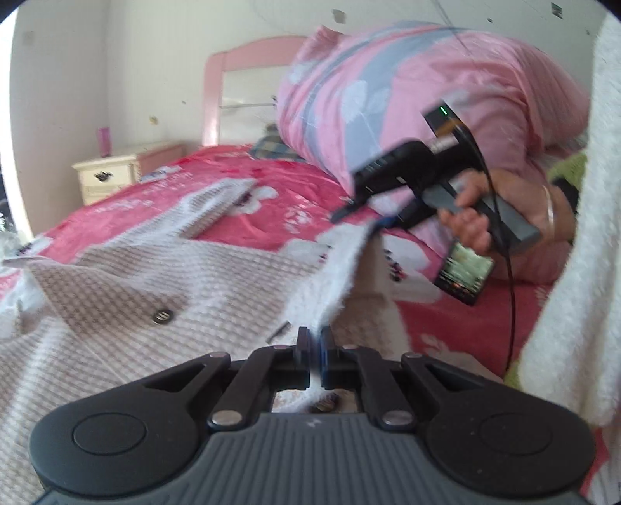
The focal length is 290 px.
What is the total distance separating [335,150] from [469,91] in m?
0.368

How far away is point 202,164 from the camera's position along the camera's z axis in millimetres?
1024

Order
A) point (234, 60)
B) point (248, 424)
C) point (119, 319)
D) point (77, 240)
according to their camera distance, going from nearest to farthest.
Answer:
point (248, 424) → point (119, 319) → point (77, 240) → point (234, 60)

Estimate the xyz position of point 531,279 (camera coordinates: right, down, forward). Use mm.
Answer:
(370, 22, 387)

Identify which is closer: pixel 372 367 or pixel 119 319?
pixel 372 367

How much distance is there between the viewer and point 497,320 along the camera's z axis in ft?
1.139

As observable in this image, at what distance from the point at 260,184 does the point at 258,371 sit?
76.5 centimetres

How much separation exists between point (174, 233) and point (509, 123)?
61.1cm

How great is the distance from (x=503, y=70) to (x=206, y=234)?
0.614 metres

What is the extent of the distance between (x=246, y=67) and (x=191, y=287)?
4.023ft

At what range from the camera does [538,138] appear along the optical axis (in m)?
0.339

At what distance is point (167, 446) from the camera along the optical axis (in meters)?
0.047

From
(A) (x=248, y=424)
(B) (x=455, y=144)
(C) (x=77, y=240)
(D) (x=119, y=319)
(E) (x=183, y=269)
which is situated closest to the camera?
(A) (x=248, y=424)

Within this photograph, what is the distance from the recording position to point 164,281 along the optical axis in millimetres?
378

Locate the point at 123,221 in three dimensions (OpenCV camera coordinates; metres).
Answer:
(-0.459, -0.109, 0.593)

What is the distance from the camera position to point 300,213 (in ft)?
2.029

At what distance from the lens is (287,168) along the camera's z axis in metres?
0.933

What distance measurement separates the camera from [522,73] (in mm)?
300

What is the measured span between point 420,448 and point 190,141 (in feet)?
5.435

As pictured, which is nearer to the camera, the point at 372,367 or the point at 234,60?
the point at 372,367

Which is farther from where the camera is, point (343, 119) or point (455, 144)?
point (343, 119)

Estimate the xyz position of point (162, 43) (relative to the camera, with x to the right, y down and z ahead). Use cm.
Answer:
(-85.3, -126.2, 111.5)

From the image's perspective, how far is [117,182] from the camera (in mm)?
1143
